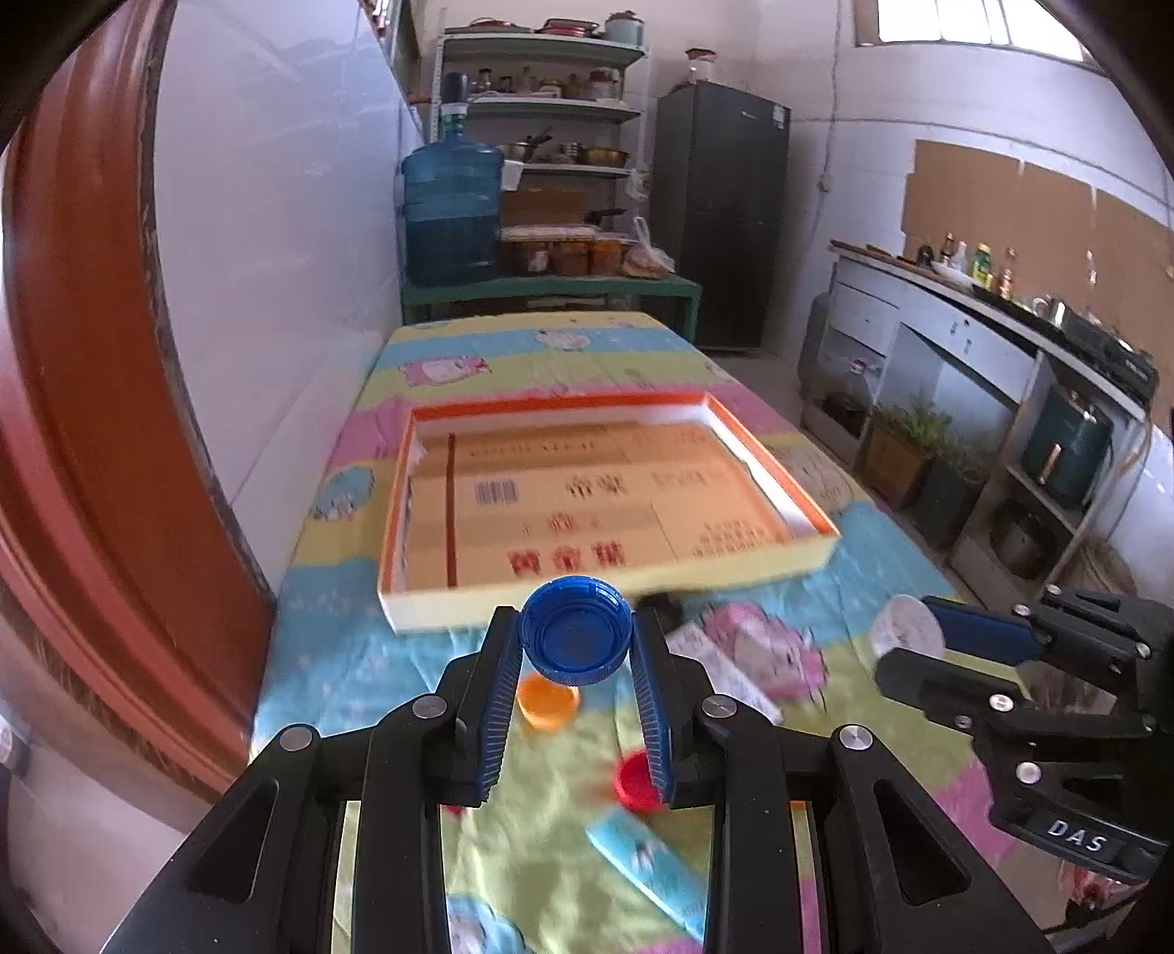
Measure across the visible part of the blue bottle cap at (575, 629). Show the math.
Actual size ≈ 3.1 cm
Edges: (575, 576), (575, 685)
Apparent size = 685 - 576 = 109 px
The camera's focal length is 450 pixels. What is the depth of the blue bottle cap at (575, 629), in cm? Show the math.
Distance = focal length * actual size / apparent size = 450 * 3.1 / 109 = 12.8 cm
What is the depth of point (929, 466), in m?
1.099
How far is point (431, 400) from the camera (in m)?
0.491
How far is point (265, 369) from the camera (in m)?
0.257
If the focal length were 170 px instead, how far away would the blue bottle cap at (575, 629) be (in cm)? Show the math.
Distance = focal length * actual size / apparent size = 170 * 3.1 / 109 = 4.8 cm
